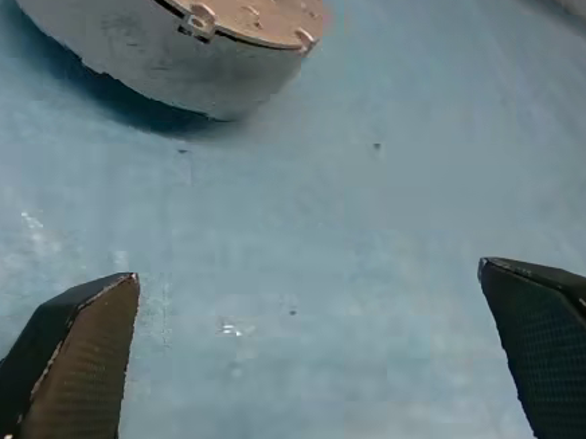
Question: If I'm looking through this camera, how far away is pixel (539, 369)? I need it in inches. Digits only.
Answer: 3.4

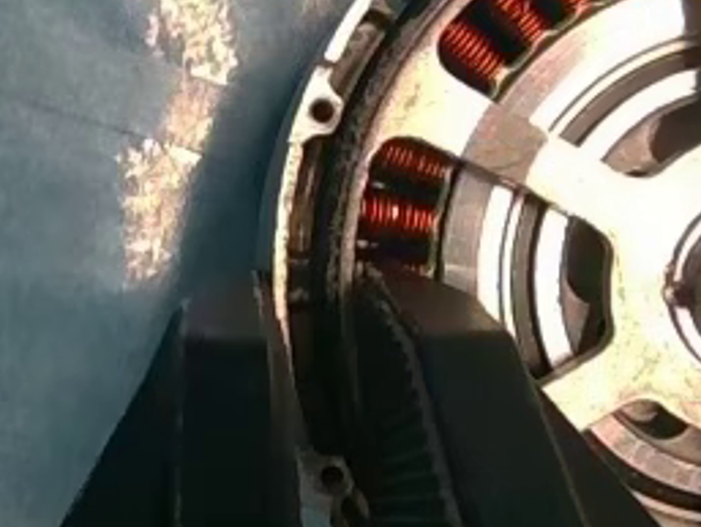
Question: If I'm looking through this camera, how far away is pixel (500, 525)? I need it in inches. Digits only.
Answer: 2.6

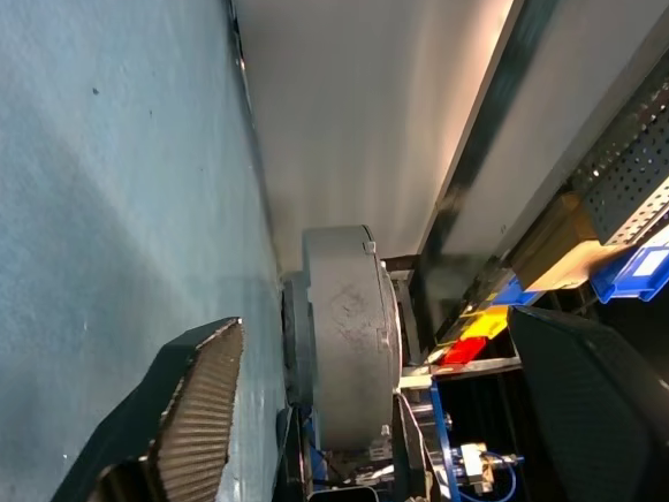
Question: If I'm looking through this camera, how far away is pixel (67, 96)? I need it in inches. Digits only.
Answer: 6.2

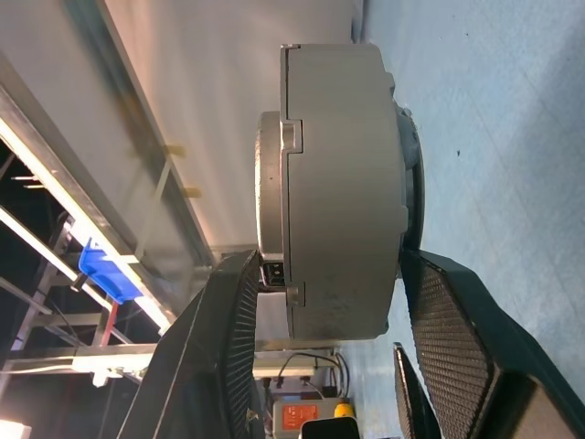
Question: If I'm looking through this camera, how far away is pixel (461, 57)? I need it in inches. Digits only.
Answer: 9.0

